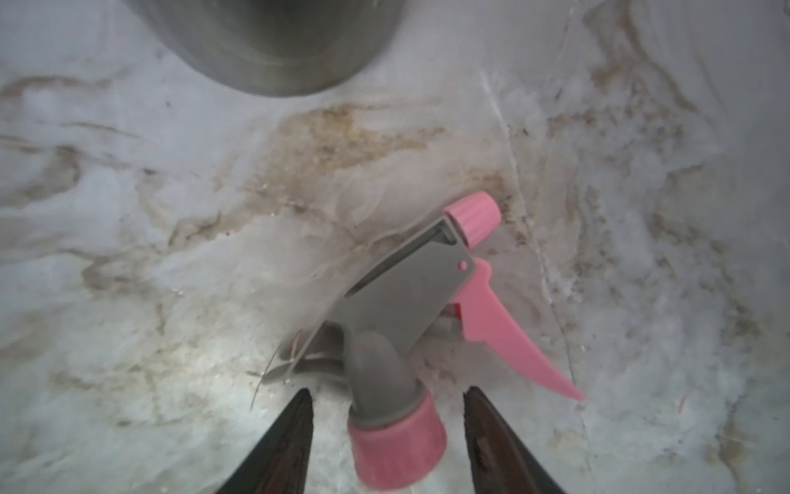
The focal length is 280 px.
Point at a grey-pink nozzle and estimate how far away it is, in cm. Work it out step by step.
Position in the image: (475, 215)
Edge pixels: (463, 197), (488, 234)
Size in the image = sqrt((488 - 463)^2 + (234 - 197)^2) = 45 px
Physical size: about 1.5 cm
Distance = focal length * physical size / size in the image = 280 * 1.5 / 45 = 9.3 cm
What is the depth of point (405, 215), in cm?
10.1
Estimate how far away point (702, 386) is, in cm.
13.0
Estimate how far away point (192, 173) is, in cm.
8.9
